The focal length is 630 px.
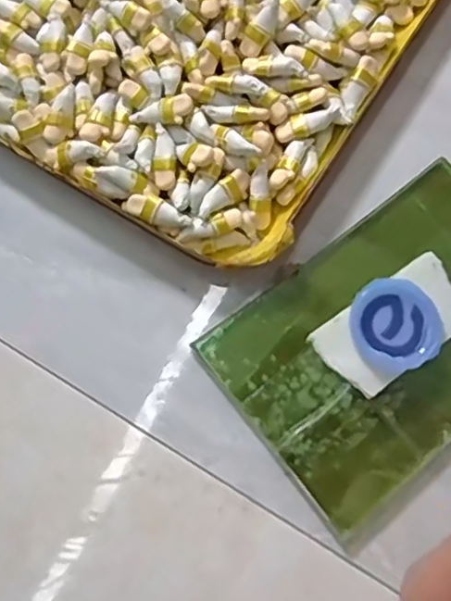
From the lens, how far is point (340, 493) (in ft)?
0.64

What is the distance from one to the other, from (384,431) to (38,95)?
15.9 centimetres

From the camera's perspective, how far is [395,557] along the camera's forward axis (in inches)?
7.68

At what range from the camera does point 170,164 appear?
0.20m

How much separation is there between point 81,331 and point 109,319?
0.034 ft

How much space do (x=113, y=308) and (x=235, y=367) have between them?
0.149 feet

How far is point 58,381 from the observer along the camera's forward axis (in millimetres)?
208

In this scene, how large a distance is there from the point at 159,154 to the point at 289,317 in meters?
0.07

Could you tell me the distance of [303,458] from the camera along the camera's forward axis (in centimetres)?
19.6

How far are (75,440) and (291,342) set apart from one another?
7.5cm

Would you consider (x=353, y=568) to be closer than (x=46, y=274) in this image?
Yes

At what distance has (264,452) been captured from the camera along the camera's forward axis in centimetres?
20.1

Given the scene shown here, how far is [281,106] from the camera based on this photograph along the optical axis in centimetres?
20.5

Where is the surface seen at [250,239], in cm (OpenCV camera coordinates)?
(0.8, -2.1, 20.9)

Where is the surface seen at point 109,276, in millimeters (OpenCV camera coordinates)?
(-40, -9, 214)

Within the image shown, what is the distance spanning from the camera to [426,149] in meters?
0.22

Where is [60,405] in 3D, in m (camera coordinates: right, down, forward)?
(-0.054, 0.033, 0.207)

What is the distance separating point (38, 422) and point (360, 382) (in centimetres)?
10.2

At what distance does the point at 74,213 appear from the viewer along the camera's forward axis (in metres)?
0.22
